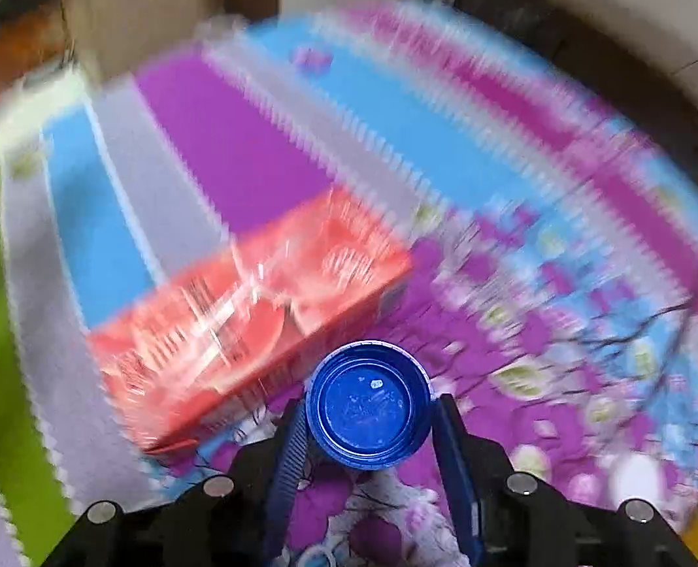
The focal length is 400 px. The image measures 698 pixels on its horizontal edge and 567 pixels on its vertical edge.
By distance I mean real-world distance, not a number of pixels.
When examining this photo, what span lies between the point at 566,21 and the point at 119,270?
0.961m

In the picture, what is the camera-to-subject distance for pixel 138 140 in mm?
250

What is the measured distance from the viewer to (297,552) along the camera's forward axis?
5.08 inches

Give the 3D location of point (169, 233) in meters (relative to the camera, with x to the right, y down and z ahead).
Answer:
(-0.100, -0.029, 0.207)

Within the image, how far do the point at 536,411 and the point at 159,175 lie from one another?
0.841ft

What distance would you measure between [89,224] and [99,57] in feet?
4.259

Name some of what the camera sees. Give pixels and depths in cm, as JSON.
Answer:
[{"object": "red box", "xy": [251, 321], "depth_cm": 14.6}, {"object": "blue bottle cap", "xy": [368, 409], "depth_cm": 11.8}]

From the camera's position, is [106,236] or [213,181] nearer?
[106,236]

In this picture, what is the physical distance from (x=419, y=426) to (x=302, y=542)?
0.235 ft

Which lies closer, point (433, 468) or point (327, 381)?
point (327, 381)

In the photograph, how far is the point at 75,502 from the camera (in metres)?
0.127

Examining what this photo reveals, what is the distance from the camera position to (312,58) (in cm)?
32.4

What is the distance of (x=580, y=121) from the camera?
32.5cm

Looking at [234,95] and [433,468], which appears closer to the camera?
[433,468]

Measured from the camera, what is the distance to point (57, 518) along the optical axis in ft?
0.397

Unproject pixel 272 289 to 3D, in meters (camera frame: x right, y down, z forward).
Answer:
(-0.029, 0.002, 0.154)

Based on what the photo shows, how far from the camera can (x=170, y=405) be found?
12.5cm

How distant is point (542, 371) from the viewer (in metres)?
0.181
